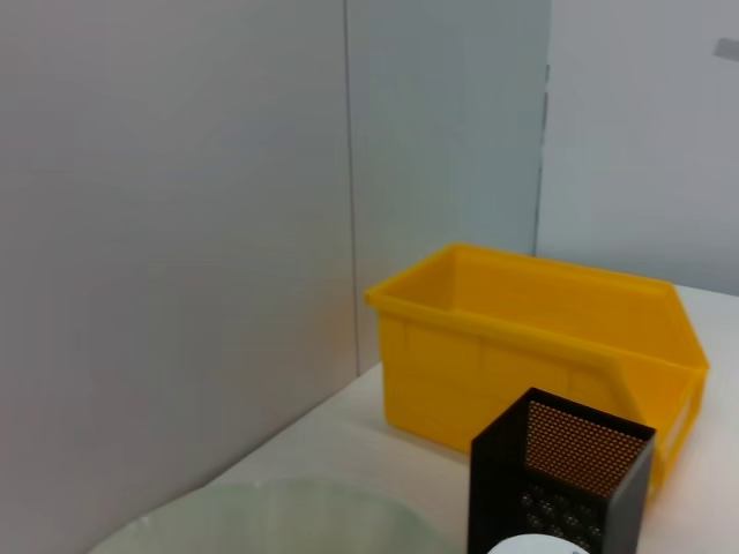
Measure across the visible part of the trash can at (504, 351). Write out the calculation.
Actual size: about 24.7 cm
Opposite edges: (377, 318), (701, 403)
Size in the image = sqrt((701 - 377)^2 + (403 - 318)^2) = 335 px
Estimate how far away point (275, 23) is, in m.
0.48
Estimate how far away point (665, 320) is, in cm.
52.9
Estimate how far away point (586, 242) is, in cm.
92.7
